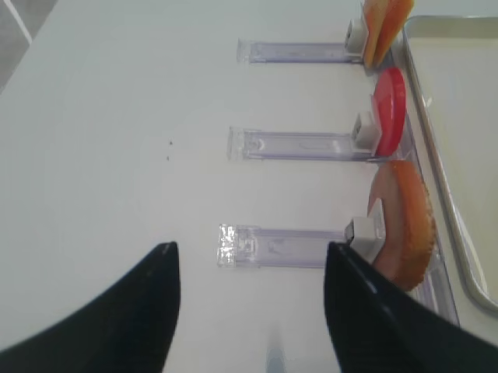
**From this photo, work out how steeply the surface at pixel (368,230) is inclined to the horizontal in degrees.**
22

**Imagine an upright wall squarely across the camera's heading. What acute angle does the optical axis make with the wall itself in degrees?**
32

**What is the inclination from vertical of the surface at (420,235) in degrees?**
57

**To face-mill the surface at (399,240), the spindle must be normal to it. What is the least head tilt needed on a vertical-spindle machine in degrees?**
88

